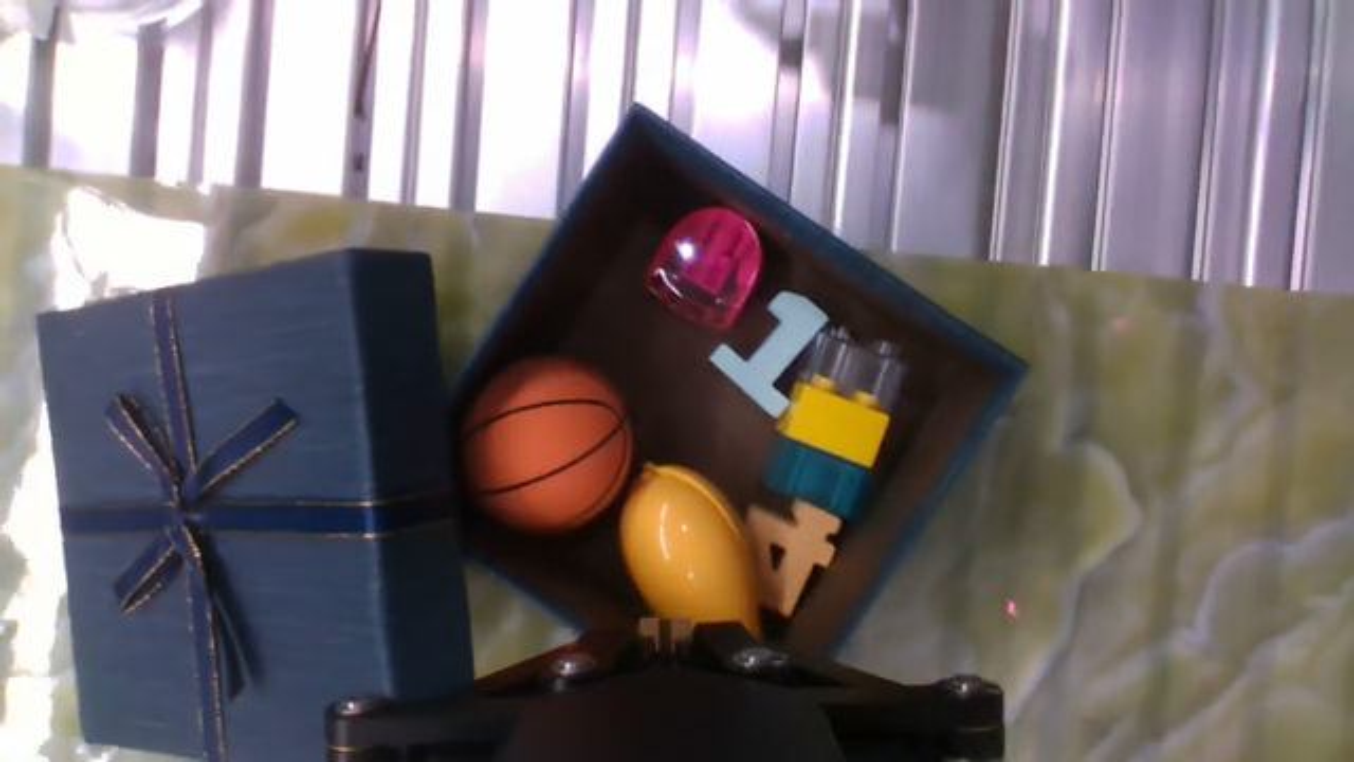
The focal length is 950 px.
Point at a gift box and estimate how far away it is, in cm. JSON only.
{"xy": [246, 392], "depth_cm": 28.3}
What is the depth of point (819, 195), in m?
0.36
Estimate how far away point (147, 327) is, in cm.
30.0
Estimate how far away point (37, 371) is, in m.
0.36
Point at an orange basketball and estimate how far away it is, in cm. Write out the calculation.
Pixel: (546, 451)
Edges: (547, 358), (547, 530)
Size in the image = 530 - 358 = 172 px
Physical size ≈ 5.6 cm
Distance = focal length * physical size / size in the image = 950 * 5.6 / 172 = 30.9 cm
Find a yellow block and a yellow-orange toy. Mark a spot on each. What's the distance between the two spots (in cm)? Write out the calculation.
Yellow block: pixel (830, 422), depth ≈ 33.4 cm
Yellow-orange toy: pixel (684, 542), depth ≈ 32.8 cm
Offset across the image ≈ 6.6 cm
Depth offset = 33.4 - 32.8 = 0.6 cm
Total distance = sqrt(offset across the image^2 + depth offset^2) = sqrt(6.6^2 + 0.6^2) = 6.6 cm
